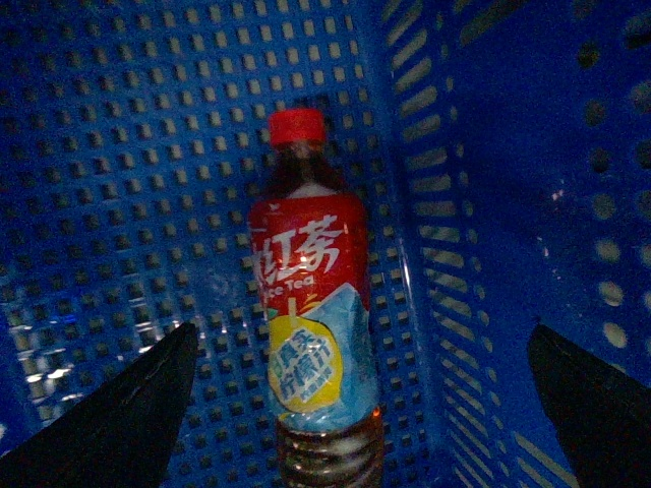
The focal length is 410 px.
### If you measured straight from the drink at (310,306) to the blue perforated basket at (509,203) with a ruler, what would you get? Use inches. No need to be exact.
Approx. 4 in.

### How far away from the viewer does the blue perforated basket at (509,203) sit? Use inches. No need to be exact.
Approx. 6 in.

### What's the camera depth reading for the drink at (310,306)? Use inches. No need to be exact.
Approx. 8 in.

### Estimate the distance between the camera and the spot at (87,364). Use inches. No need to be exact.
Approx. 9 in.

